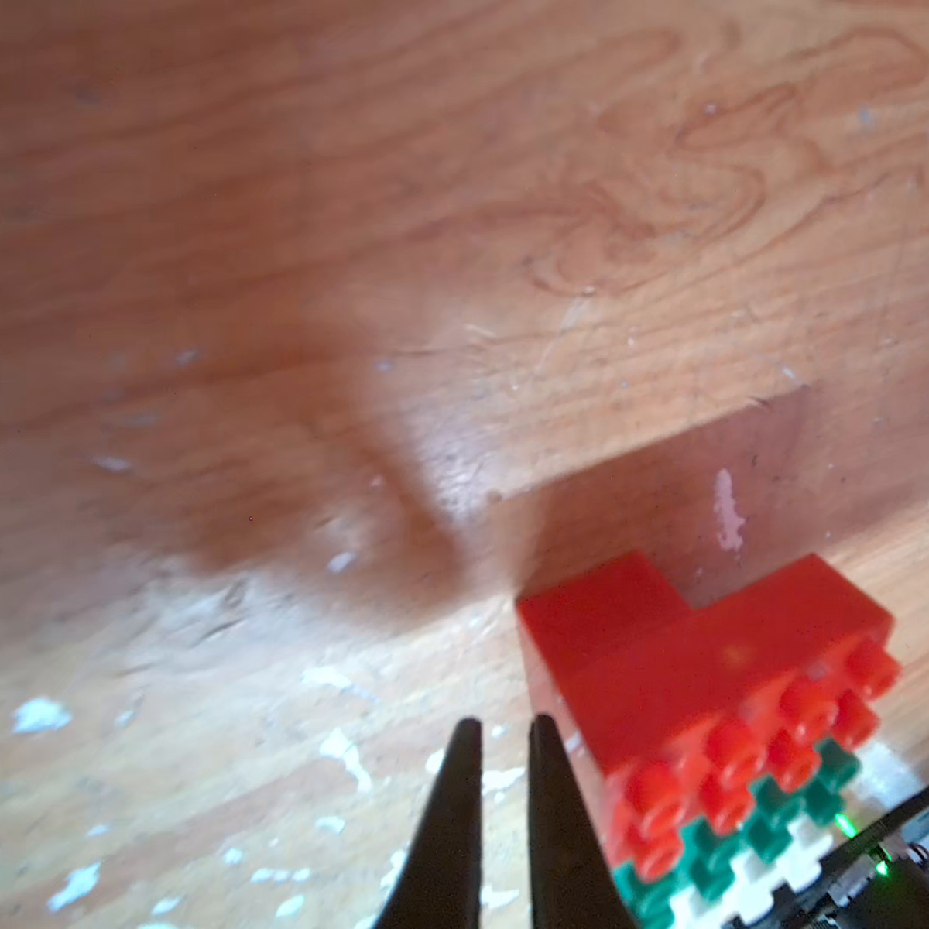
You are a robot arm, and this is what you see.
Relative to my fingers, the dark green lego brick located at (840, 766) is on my right.
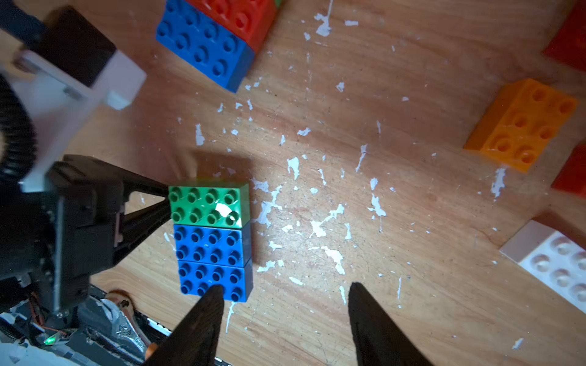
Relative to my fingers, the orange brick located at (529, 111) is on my right.
